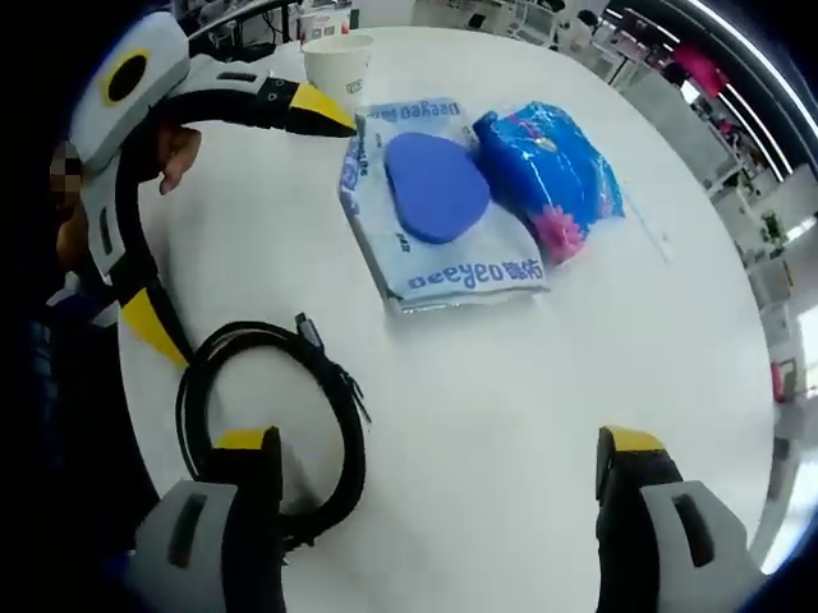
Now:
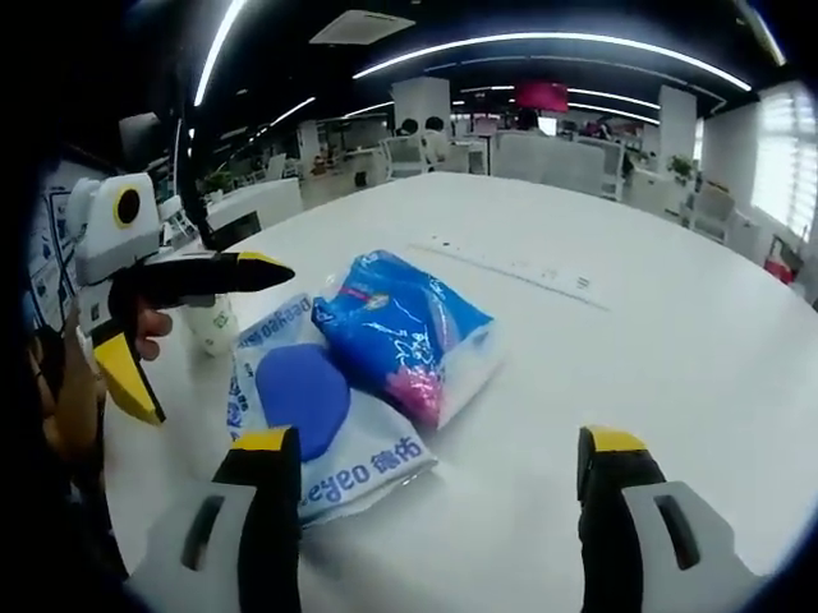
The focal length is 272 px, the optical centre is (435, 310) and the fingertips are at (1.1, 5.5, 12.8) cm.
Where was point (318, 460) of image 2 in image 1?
[445, 246]
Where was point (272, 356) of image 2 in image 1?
[408, 138]
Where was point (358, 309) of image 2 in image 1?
[525, 140]
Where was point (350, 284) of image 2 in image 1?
[523, 118]
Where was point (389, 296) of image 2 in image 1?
[557, 147]
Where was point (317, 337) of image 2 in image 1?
[461, 141]
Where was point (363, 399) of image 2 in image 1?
[500, 212]
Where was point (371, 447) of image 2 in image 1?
[503, 255]
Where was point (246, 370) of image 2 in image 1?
[375, 140]
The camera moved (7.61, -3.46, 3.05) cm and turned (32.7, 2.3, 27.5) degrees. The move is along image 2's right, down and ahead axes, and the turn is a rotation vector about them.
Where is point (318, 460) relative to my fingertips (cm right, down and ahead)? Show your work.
Match in image 1: (445, 246)
Lens distortion: too large to triangulate
Depth ≈ 13.9 cm
Right of the camera ≈ -7.2 cm
Down from the camera ≈ 9.3 cm
From the fingertips = (right, down, depth) - fingertips = (-7.2, 9.3, 13.9) - (1.1, 5.5, 12.8) = (-8.3, 3.8, 1.1) cm
Is that point where the fingertips would close? no
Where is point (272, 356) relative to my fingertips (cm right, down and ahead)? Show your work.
Match in image 1: (408, 138)
Lens distortion: too large to triangulate
Depth ≈ 20.3 cm
Right of the camera ≈ -14.1 cm
Down from the camera ≈ 4.0 cm
From the fingertips = (right, down, depth) - fingertips = (-14.1, 4.0, 20.3) - (1.1, 5.5, 12.8) = (-15.2, -1.5, 7.5) cm
Is that point where the fingertips would close? no
